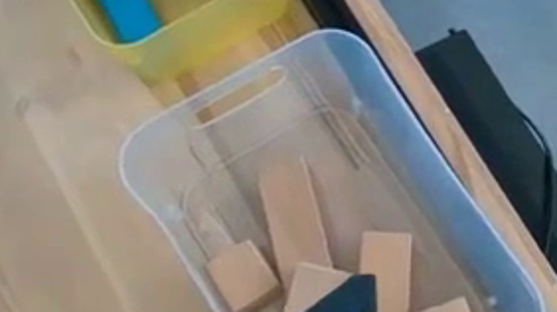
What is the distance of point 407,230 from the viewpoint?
1.279ft

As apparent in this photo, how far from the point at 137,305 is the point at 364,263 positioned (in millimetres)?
132

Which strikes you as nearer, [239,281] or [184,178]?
[239,281]

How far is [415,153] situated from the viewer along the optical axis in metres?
0.384

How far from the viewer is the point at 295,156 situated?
403 millimetres

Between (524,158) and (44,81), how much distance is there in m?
0.549

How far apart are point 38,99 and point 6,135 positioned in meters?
0.028

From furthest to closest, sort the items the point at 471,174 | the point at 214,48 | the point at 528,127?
the point at 528,127, the point at 214,48, the point at 471,174

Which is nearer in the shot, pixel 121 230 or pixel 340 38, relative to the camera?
pixel 340 38

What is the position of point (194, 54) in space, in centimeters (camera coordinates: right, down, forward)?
(-4.8, -6.2, 41.8)

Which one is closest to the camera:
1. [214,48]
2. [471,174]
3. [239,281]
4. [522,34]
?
[239,281]

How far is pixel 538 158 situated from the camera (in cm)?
75.4

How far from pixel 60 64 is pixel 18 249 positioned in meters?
0.116

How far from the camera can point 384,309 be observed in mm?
358

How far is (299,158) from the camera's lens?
402mm

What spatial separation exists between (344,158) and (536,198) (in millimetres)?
431

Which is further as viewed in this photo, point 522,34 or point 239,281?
point 522,34

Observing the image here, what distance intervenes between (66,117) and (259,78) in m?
0.118

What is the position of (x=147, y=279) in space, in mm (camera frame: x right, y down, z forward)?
(-73, 72, 392)

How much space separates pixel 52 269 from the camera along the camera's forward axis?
0.398m

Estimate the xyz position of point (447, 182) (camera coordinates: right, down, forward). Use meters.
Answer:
(0.101, 0.016, 0.372)

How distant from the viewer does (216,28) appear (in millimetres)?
407

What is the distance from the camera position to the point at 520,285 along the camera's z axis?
0.334 metres
